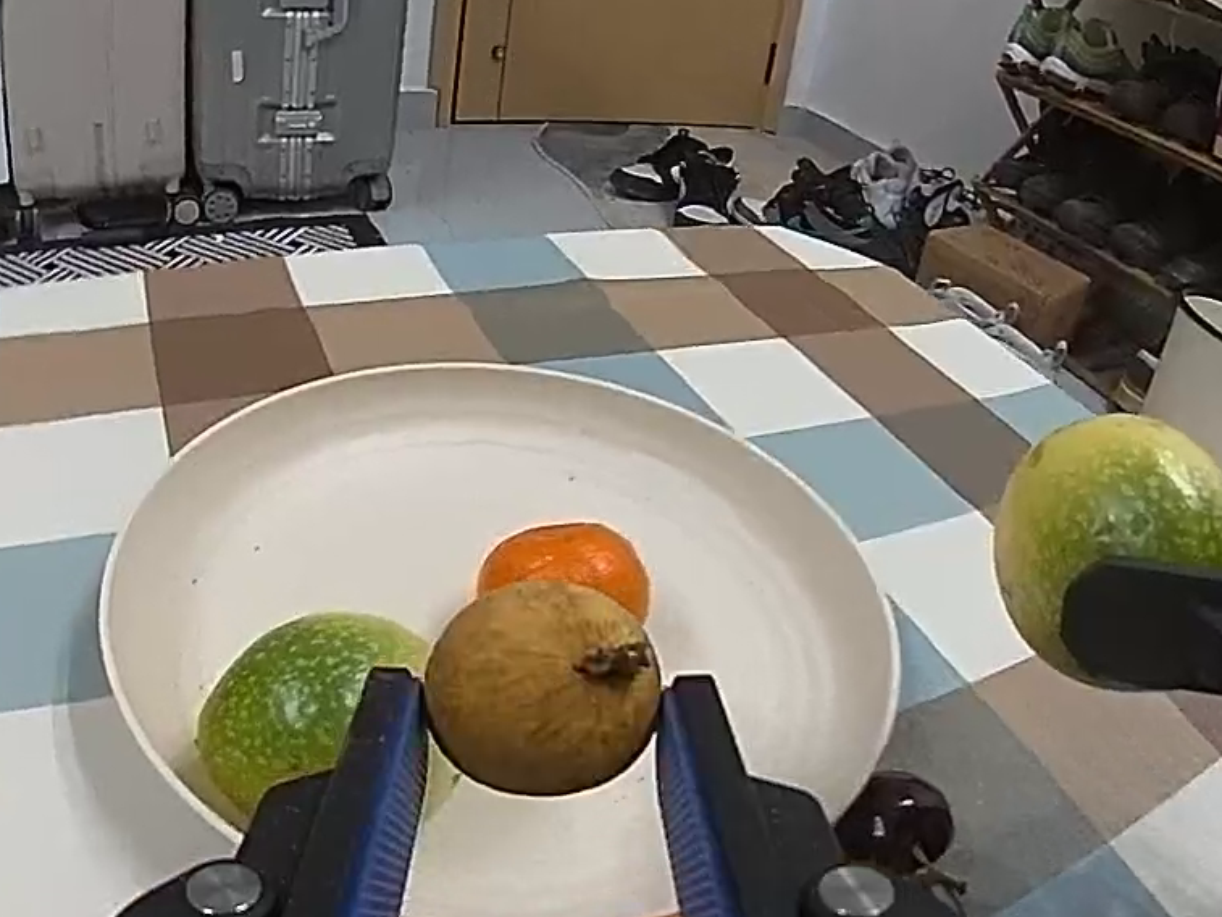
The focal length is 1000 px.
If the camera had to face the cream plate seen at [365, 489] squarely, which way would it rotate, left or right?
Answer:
Left
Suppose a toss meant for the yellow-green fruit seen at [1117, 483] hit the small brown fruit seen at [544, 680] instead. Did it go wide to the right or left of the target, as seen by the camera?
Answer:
Left
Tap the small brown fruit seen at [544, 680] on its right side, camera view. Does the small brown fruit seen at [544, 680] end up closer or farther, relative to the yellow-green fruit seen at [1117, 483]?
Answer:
Farther
